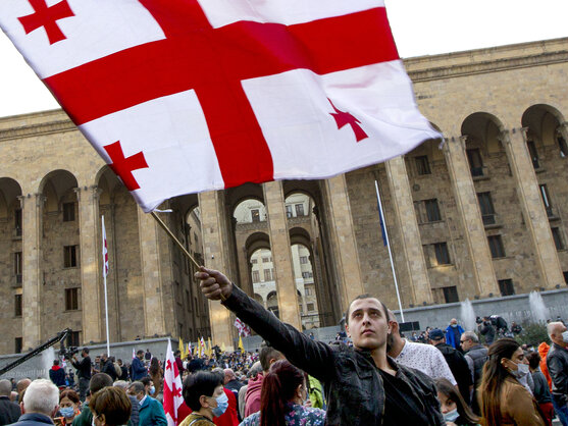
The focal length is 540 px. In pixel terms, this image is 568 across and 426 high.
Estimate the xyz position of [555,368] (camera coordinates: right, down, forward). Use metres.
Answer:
(2.96, 1.70, 6.00)

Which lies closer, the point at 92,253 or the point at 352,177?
the point at 92,253

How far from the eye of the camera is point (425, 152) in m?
33.1

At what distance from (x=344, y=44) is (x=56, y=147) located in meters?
28.9

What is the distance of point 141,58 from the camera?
376cm

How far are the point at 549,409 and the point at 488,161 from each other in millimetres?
28887

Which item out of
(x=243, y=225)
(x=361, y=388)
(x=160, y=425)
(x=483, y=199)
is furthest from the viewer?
(x=243, y=225)

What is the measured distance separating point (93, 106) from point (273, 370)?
2.19 m

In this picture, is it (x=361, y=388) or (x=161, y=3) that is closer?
(x=361, y=388)

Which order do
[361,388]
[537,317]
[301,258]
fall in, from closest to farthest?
1. [361,388]
2. [537,317]
3. [301,258]

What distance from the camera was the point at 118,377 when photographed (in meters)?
11.3

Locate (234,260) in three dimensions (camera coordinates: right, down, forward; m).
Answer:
(-3.09, 2.92, 33.06)

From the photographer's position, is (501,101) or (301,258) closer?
(501,101)

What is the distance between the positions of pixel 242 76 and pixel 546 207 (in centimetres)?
3283

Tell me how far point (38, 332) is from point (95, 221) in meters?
6.28

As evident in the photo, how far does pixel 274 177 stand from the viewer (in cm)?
383

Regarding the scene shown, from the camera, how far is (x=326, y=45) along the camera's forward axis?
3.96 m

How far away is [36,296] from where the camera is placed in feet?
88.9

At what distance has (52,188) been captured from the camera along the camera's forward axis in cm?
3166

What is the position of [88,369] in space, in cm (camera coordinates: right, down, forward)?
(-465, 372, 1260)

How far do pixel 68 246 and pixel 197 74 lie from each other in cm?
3071

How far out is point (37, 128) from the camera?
29.7 meters

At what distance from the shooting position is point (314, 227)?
4802 centimetres
